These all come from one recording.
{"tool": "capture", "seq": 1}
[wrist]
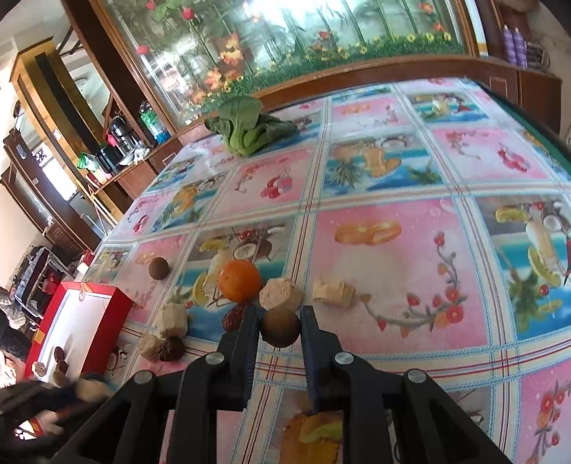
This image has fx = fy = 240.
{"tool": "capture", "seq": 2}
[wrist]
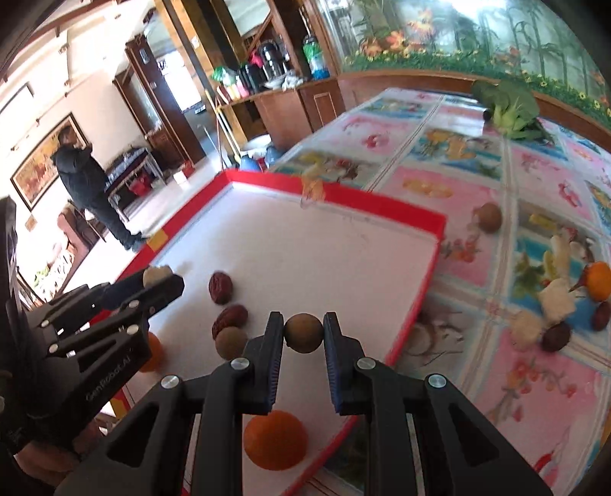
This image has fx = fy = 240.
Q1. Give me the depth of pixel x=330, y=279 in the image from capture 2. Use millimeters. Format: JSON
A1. {"estimate_mm": 166}

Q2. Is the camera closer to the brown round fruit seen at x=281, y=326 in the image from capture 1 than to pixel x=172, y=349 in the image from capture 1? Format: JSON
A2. {"estimate": true}

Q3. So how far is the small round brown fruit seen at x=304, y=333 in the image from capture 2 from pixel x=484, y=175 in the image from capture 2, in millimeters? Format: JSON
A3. {"estimate_mm": 253}

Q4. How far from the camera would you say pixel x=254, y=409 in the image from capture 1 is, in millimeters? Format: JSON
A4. {"estimate_mm": 116}

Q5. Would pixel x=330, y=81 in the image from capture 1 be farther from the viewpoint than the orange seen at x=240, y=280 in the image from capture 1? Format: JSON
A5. {"estimate": true}

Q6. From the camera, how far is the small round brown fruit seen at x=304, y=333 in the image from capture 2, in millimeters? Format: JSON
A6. {"estimate_mm": 107}

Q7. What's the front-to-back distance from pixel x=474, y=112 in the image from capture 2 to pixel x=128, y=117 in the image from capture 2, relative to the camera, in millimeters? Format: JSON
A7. {"estimate_mm": 2586}

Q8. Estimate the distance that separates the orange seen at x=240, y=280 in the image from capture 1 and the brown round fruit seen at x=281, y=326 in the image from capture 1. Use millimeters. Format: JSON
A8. {"estimate_mm": 70}

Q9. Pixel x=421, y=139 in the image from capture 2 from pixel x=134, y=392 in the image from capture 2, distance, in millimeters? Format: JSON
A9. {"estimate_mm": 441}

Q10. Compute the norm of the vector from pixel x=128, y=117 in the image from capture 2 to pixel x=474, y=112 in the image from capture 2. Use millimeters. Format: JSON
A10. {"estimate_mm": 5013}

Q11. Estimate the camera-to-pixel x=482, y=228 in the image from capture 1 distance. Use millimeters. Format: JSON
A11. {"estimate_mm": 139}

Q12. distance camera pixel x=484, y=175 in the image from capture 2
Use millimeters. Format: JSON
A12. {"estimate_mm": 192}

